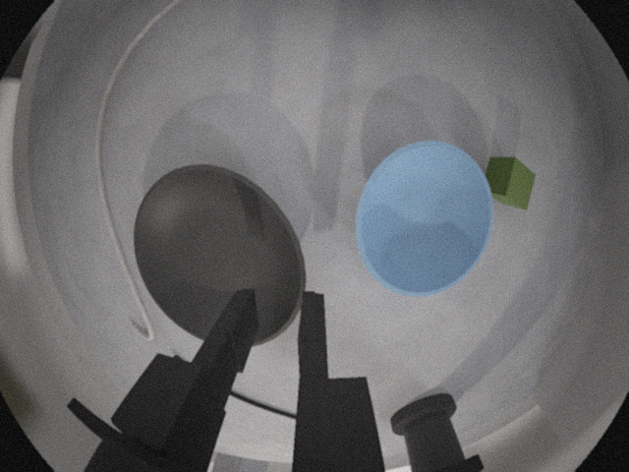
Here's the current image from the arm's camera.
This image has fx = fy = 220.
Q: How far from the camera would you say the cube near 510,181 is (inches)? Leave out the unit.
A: 3.6
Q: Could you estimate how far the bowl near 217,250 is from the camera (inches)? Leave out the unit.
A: 5.4
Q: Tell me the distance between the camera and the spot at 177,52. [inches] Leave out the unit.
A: 3.9
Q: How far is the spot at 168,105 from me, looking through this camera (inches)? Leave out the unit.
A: 4.4
